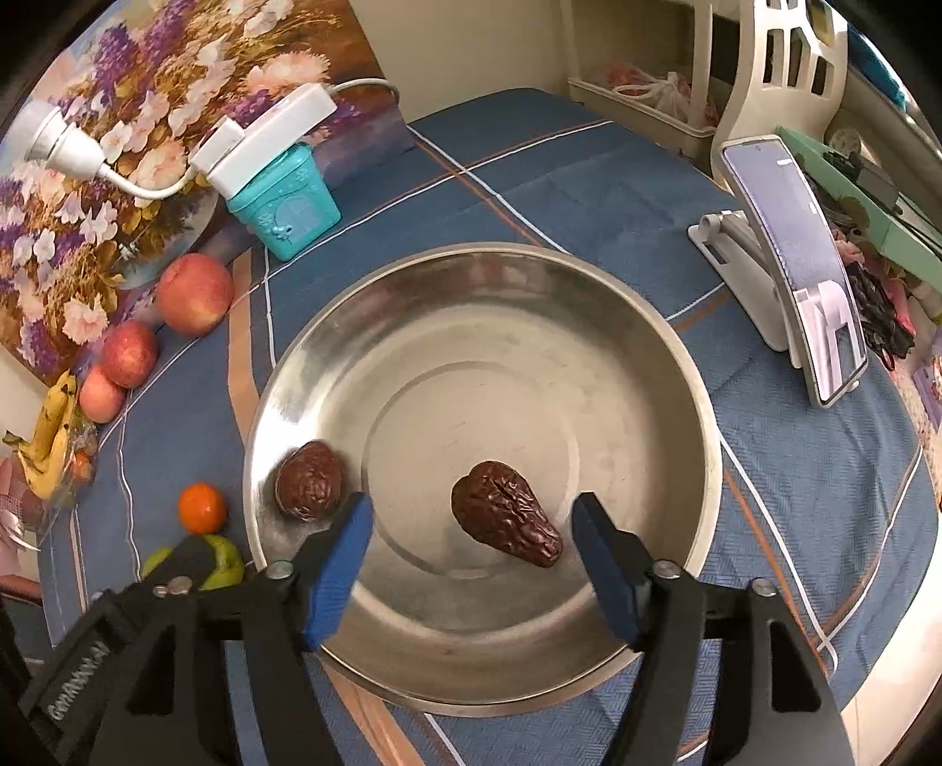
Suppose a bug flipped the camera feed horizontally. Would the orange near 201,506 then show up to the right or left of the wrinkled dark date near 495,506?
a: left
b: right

b

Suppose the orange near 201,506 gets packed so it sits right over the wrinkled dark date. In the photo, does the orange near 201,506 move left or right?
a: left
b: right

b

